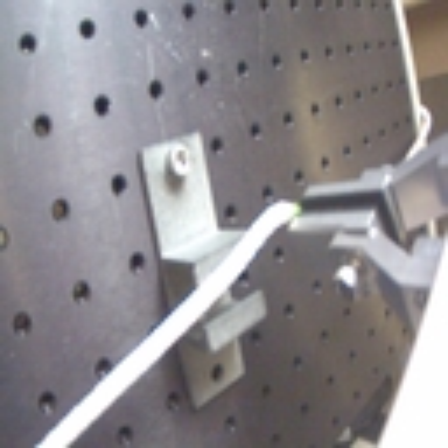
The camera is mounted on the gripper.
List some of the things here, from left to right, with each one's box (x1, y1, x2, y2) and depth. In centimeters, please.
- metal bracket: [140, 133, 266, 410], 15.8 cm
- metal screw: [168, 144, 189, 178], 15.2 cm

